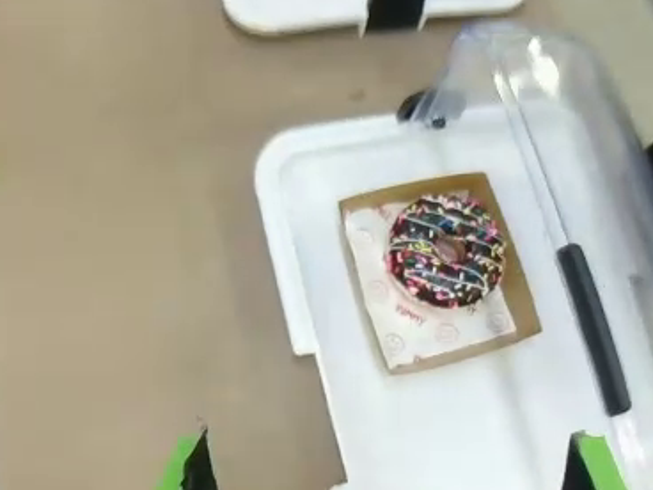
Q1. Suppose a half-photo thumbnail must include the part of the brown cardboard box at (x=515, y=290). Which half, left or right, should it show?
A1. right

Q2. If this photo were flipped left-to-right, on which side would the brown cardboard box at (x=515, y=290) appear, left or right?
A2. left

